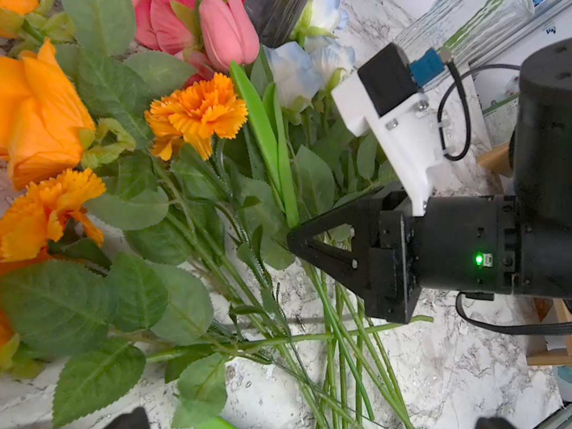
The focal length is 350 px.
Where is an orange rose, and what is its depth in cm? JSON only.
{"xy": [26, 116], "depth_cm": 17.9}
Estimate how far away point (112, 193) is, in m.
0.209
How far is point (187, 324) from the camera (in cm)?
20.0
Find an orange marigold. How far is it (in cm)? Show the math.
Location: (202, 109)
Edges: (154, 140), (245, 102)
Span in pixels = √((245 - 154)² + (140 - 102)²) = 99 px
Physical span ≈ 6.3 cm
Distance = focal length × physical span / span in pixels = 350 × 6.3 / 99 = 22.3 cm
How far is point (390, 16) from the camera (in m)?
0.611
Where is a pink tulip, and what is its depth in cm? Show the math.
Location: (227, 29)
Edges: (202, 32), (247, 16)
Span in pixels = √((247 - 202)² + (32 - 16)²) = 48 px
Physical span ≈ 3.1 cm
Distance = focal length × physical span / span in pixels = 350 × 3.1 / 48 = 22.6 cm
